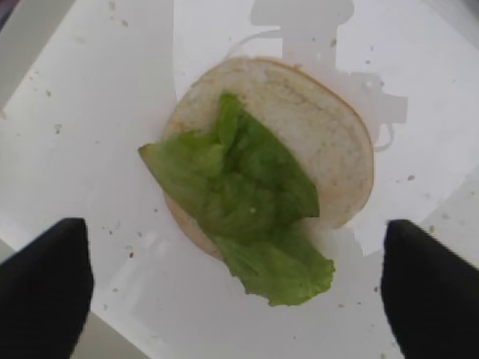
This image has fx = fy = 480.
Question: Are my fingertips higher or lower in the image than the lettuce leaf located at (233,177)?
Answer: lower

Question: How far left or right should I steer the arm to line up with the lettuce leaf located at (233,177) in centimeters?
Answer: left: 0.1 cm

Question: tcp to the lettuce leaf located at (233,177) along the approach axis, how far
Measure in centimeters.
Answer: 6.7 cm

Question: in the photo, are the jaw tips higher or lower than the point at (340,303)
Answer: higher

